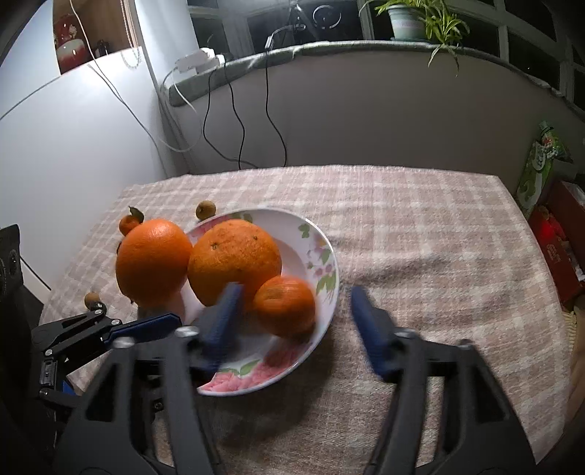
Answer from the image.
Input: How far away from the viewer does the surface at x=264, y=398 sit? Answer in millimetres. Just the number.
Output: 125
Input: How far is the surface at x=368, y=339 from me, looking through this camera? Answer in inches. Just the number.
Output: 3.0
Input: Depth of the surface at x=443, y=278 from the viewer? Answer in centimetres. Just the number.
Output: 16.4
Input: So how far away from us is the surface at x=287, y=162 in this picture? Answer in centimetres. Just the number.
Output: 65.4
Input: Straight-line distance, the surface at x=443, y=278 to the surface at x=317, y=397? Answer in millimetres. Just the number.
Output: 142
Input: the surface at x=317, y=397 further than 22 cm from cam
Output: No
